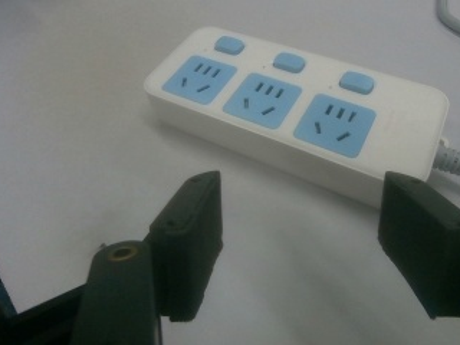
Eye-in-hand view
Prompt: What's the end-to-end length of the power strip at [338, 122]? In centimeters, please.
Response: 16.4 cm

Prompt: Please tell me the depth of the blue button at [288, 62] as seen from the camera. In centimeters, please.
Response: 18.5 cm

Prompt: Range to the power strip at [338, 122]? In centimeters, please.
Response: 16.1 cm

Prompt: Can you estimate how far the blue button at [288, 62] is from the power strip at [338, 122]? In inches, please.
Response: 2.1 in

